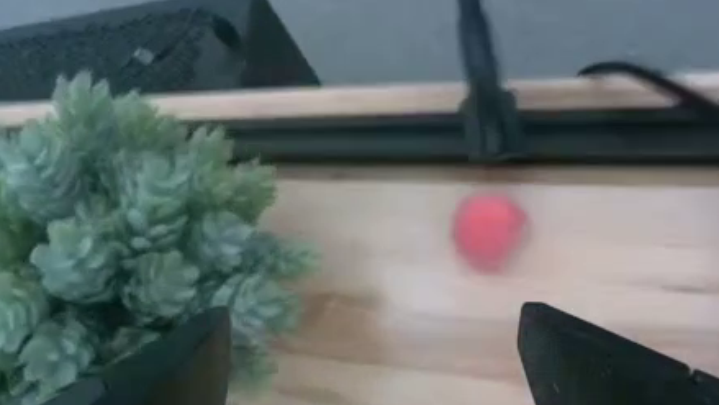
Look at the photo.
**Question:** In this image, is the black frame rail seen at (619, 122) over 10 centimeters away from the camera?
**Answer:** yes

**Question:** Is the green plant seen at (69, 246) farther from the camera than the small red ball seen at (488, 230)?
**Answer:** no

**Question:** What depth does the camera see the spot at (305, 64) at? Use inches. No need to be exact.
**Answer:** The depth is 35 inches.

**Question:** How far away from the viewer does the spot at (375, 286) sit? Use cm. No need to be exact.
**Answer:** Looks like 25 centimeters.

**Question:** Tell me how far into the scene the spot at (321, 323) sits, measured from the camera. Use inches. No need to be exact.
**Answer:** About 10 inches.

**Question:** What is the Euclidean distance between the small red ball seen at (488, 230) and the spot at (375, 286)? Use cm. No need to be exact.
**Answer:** approx 6 centimeters

